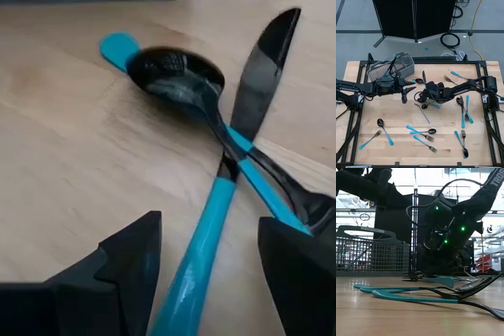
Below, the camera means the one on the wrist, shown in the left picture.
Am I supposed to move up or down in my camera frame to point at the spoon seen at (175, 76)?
Up
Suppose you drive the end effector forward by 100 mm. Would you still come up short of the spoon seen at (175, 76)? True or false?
False
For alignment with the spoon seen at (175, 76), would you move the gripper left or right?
Left
